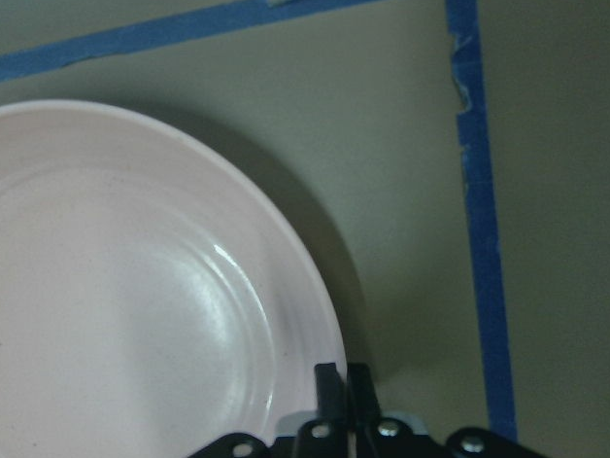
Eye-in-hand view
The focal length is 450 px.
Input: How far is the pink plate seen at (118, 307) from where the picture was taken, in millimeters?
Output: 184 mm
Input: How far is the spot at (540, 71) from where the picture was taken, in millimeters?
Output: 151 mm
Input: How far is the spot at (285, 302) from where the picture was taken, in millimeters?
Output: 168 mm
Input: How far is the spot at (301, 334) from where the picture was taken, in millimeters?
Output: 167 mm
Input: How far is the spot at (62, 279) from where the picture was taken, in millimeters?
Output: 186 mm
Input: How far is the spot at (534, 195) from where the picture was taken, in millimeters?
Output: 157 mm
